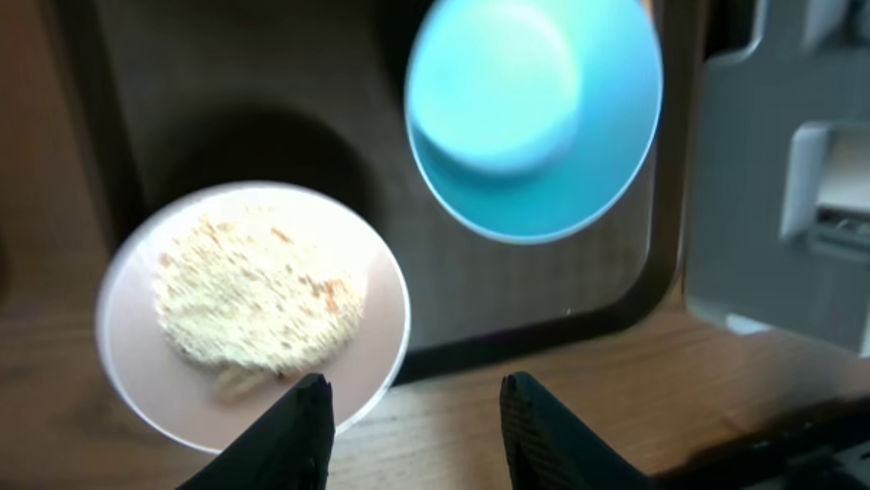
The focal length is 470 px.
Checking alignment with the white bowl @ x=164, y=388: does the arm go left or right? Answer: From what I can see, left.
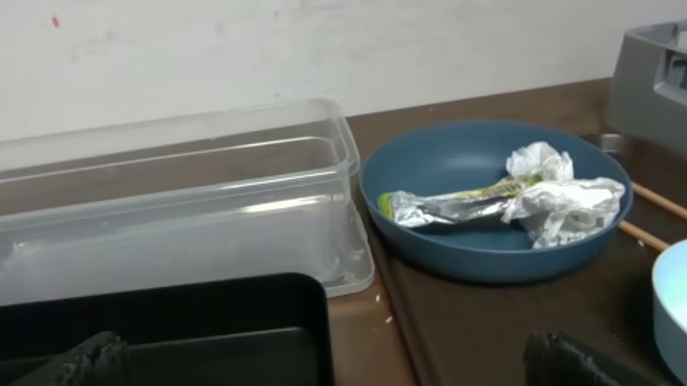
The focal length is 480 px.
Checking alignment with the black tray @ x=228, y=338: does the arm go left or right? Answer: From what I can see, left.
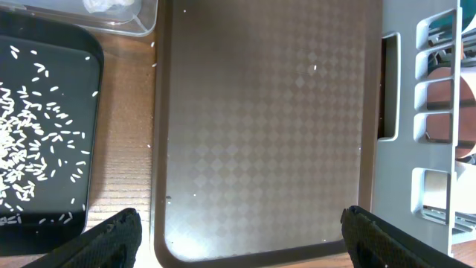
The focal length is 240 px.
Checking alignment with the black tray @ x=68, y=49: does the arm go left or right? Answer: From what I can see, left.
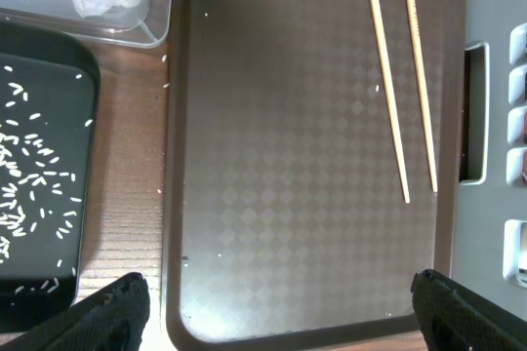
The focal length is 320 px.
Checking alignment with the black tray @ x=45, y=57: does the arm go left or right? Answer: From what I can see, left.
